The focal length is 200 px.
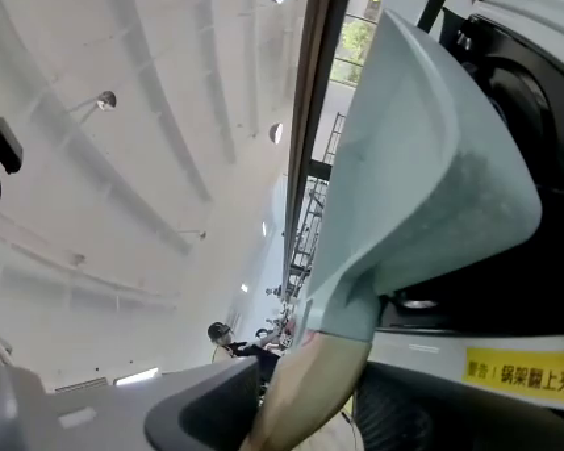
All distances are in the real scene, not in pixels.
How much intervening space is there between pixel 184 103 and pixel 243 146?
2.715m

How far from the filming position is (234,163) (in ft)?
19.503

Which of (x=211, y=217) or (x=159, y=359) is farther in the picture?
(x=211, y=217)

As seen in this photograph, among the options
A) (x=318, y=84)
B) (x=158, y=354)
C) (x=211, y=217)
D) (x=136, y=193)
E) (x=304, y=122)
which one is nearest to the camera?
(x=318, y=84)

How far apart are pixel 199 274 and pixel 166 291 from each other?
0.889m

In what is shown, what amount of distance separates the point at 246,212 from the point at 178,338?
3.657m

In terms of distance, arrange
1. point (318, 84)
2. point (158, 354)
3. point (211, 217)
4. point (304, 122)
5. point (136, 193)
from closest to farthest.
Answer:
point (318, 84)
point (304, 122)
point (136, 193)
point (158, 354)
point (211, 217)

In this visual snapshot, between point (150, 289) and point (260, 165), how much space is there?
4482 mm

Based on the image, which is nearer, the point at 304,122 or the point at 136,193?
the point at 304,122

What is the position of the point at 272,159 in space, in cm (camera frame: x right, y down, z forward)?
(-30.7, -207.5, 627.8)

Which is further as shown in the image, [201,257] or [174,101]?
[201,257]

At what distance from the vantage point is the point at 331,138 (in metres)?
6.965

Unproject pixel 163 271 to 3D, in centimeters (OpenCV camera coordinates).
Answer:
(-260.3, 91.8, 398.0)

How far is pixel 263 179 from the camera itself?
5.965m

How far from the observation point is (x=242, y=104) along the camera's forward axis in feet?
17.292

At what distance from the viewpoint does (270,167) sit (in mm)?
6155

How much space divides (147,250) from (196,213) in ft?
6.318

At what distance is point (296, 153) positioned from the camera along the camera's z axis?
26.54 inches

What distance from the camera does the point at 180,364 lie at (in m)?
3.774

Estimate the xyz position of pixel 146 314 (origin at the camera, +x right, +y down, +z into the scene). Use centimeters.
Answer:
(-276.1, 165.9, 335.1)

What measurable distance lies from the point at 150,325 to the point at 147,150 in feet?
10.975

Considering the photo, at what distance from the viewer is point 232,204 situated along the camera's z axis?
216.54 inches

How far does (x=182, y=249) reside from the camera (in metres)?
4.588
